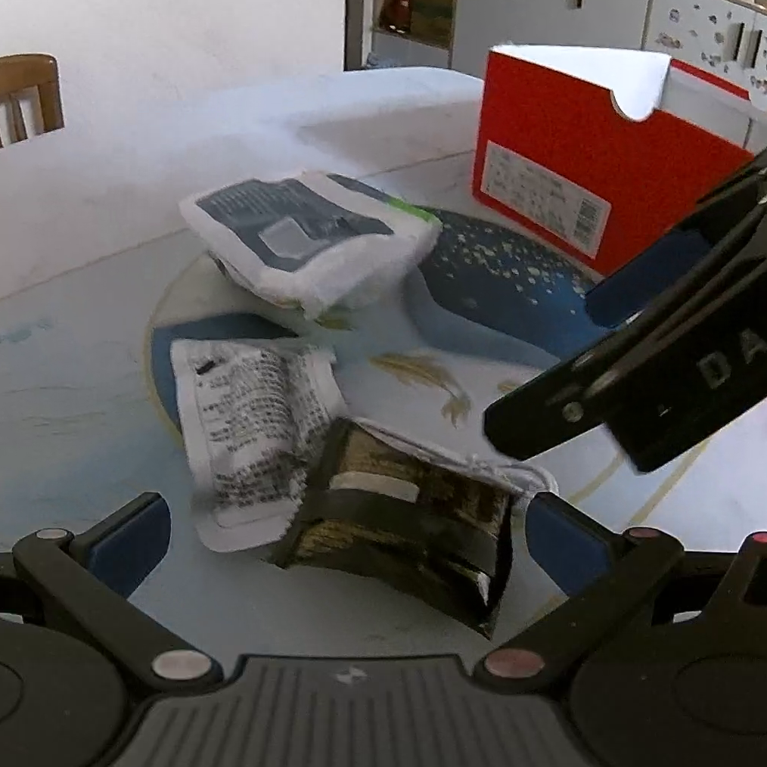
If this image were mirrored top-to-bottom, would the white printed sachet located at (252, 433) then be to the left or right of the dark packet located at (403, 525)? Answer: left
If the dark packet located at (403, 525) and the white wipes pack swapped places, would the dark packet located at (403, 525) end up farther from the camera than it is now? Answer: yes
Does a leftward nudge carry the open red box located at (596, 160) away from the centre or toward the centre of the image? Answer: toward the centre
If the two were slid sideways, each keeping its distance from the camera, until they overlapped in the picture, which of the dark packet located at (403, 525) or the white wipes pack would be on top? Answer: the dark packet
If the open red box located at (596, 160) were shoved to the right across the picture, would it head toward the edge or the middle? Answer: the edge
Hooking the white printed sachet located at (252, 433) and towing it leftward across the picture would take it which way, away from the centre or toward the centre? Answer: away from the centre
